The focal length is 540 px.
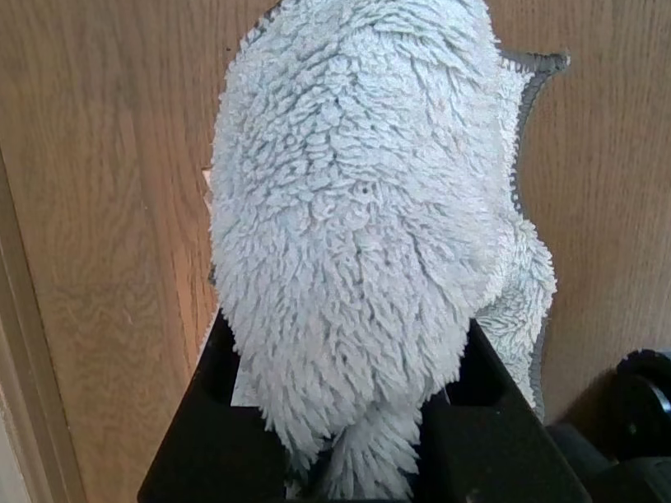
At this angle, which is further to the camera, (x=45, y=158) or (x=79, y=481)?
(x=79, y=481)

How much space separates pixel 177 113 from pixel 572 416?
0.50 meters

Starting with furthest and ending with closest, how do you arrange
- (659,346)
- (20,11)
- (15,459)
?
(659,346) > (15,459) > (20,11)

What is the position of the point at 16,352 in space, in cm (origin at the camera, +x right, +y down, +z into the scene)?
(-28.7, 9.1, 45.5)

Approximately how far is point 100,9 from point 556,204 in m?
0.41

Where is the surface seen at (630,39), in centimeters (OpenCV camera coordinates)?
(22.9, -16.5, 44.8)

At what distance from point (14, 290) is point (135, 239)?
0.12m

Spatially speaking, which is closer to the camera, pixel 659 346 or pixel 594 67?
pixel 594 67

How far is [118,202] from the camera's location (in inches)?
18.30

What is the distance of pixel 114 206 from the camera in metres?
0.47

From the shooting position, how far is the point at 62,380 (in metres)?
0.53

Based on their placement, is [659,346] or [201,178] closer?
[201,178]

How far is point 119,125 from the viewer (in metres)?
0.44

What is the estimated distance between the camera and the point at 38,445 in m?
0.49

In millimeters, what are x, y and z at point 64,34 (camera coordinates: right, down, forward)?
(-213, -170, 409)

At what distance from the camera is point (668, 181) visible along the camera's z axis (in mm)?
497

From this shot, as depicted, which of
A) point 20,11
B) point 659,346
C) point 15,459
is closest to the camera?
point 20,11

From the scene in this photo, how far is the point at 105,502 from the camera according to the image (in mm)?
607

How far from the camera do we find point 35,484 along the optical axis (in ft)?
1.62

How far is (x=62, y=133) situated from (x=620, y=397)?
563 millimetres

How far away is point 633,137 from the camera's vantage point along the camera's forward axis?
1.573ft

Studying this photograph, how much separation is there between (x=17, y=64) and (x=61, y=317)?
0.23 metres

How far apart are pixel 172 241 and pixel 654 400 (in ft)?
1.46
